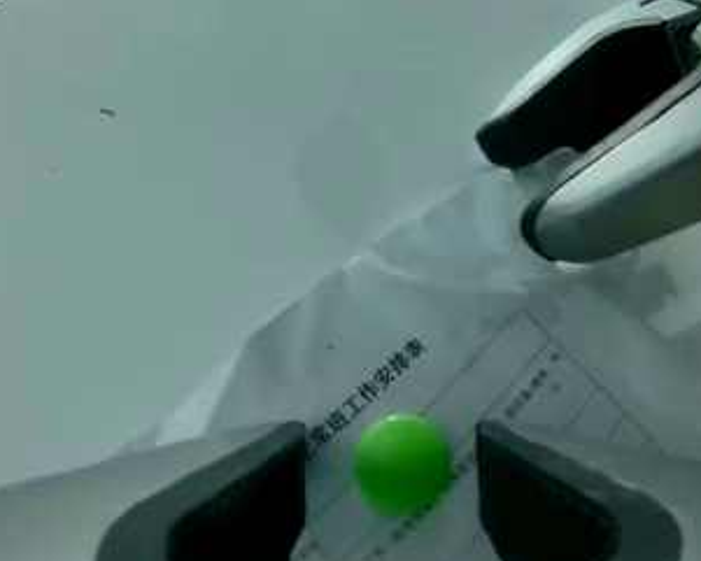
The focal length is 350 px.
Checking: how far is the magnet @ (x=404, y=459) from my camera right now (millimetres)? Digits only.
101

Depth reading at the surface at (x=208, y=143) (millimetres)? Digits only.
143

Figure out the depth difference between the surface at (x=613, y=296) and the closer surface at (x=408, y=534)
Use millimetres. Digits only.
26

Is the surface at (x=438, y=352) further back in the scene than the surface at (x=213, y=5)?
No

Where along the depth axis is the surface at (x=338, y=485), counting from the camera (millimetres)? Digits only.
104

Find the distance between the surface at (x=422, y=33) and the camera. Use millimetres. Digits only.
178

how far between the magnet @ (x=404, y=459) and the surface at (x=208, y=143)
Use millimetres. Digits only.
144

